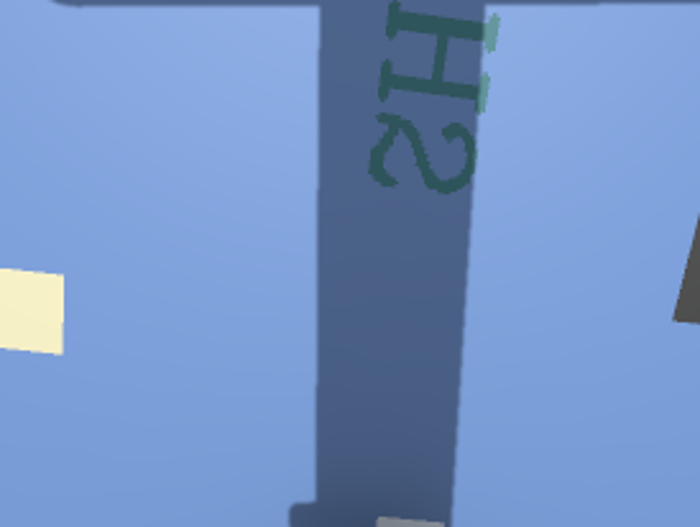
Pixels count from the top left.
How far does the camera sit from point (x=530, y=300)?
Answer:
0.105 meters
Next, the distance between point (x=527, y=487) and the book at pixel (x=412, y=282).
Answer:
0.028 meters
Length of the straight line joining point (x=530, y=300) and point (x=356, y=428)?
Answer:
0.023 meters
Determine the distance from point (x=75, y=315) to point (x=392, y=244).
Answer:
0.033 meters
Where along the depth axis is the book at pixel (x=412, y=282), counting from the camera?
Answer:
0.104 meters
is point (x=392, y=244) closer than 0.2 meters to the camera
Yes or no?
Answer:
yes
